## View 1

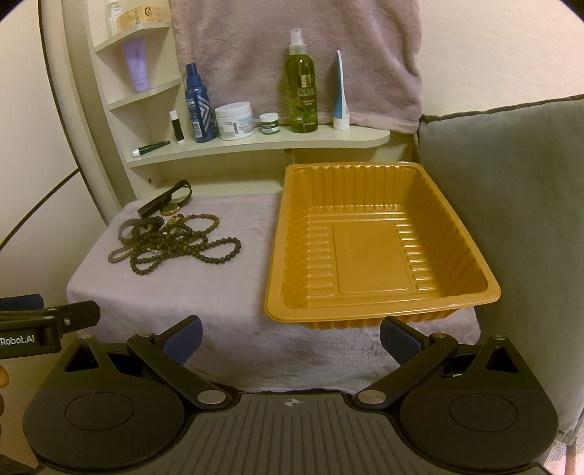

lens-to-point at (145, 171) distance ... 20 inches
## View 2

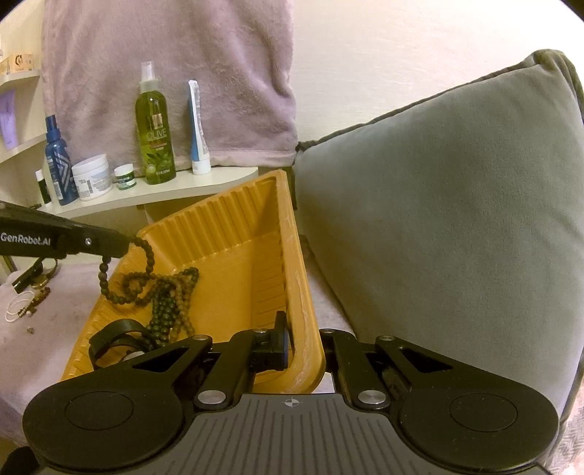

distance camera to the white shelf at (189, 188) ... 13 inches
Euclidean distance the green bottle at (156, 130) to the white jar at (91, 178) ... 5 inches
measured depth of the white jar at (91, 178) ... 12 inches
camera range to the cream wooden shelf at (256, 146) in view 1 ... 16 inches
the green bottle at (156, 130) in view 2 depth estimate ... 12 inches
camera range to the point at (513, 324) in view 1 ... 9 inches
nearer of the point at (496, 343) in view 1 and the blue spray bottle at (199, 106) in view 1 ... The point at (496, 343) in view 1
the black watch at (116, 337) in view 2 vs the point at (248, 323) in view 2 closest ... The black watch at (116, 337) in view 2
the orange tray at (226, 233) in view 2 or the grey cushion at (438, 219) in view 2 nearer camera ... The grey cushion
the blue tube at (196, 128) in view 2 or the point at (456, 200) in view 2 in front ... The point at (456, 200) in view 2
